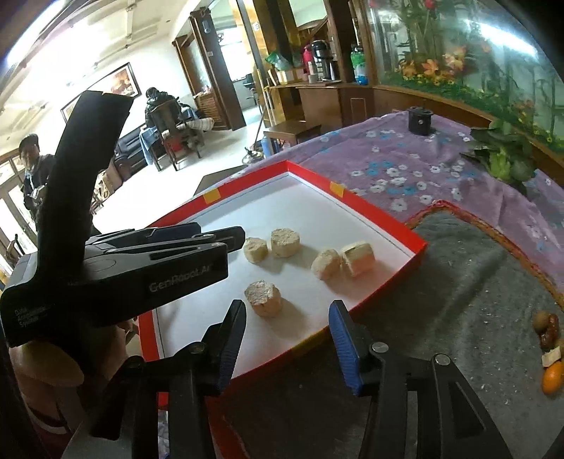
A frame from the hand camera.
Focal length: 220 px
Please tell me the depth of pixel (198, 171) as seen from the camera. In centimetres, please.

233.5

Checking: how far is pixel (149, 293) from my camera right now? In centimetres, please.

7.0

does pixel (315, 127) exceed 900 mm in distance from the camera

Yes

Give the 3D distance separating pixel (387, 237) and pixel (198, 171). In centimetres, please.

258.3

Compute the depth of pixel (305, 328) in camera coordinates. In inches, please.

6.4

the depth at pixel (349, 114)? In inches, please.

49.3

